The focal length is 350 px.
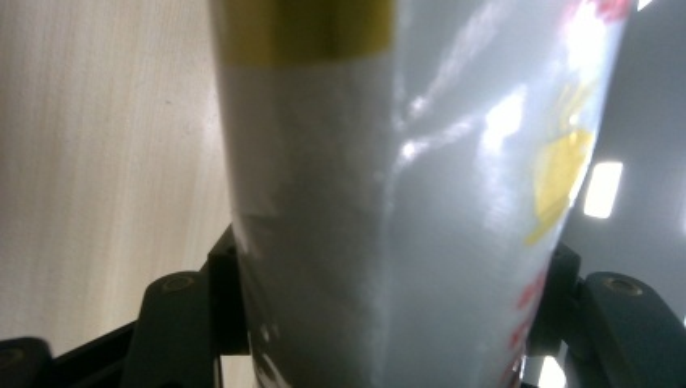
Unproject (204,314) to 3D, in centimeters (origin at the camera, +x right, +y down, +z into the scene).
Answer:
(-2.4, 2.1, 6.2)

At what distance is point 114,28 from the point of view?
15.0cm

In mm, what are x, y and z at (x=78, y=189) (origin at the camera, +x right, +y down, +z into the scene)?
(-115, -2, 152)

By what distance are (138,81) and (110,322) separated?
0.127 m

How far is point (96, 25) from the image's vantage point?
0.143 m

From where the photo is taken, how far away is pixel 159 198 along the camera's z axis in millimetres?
200

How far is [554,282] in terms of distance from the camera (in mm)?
73

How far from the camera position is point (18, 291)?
0.456 ft

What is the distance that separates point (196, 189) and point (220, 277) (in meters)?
0.171

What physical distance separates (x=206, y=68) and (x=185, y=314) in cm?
18.7

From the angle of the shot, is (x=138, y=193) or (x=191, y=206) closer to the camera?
(x=138, y=193)

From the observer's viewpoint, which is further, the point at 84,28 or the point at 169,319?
the point at 84,28

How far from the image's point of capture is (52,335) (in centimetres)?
15.7

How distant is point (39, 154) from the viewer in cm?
13.5

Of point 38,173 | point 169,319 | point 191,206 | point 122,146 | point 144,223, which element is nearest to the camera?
point 169,319

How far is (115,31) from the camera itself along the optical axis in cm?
15.2

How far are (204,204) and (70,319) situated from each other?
100 millimetres
